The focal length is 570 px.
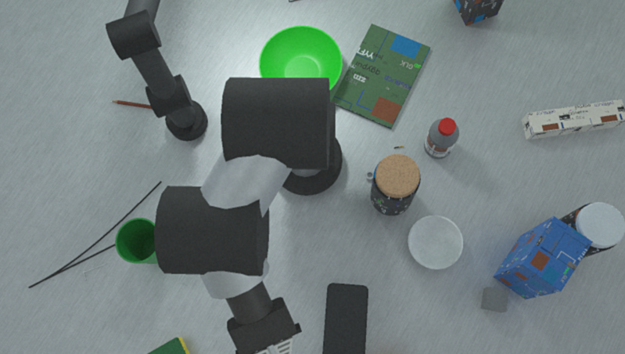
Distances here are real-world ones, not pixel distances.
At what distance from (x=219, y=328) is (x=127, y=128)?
1.450 feet

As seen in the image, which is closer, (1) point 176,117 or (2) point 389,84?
(1) point 176,117

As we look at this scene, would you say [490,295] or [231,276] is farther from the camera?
[490,295]

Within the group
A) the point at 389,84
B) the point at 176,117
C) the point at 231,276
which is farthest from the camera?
the point at 389,84

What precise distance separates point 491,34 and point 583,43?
18.3 cm

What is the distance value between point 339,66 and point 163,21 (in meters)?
0.40

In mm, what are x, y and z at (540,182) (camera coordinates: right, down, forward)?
(430, 10, 1075)

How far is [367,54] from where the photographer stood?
115.6cm

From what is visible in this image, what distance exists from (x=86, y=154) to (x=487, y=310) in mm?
827

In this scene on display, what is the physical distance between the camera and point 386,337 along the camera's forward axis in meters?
1.01

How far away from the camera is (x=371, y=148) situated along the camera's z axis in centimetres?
111.2

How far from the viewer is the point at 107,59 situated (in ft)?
3.93

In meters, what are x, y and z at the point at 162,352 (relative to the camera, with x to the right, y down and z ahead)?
(-0.264, 0.308, 1.000)

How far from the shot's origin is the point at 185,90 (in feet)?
3.30

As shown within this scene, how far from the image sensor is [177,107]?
1008mm

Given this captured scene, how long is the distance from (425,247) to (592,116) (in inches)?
15.61

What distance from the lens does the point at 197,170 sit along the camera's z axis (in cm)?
112.0

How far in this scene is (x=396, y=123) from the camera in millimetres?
1124

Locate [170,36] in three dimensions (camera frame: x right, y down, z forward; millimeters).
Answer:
(-299, -297, 1205)

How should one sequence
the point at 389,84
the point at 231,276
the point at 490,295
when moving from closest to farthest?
the point at 231,276 < the point at 490,295 < the point at 389,84

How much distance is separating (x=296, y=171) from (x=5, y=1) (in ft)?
2.54

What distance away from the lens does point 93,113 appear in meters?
1.17

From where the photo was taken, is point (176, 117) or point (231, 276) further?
point (176, 117)
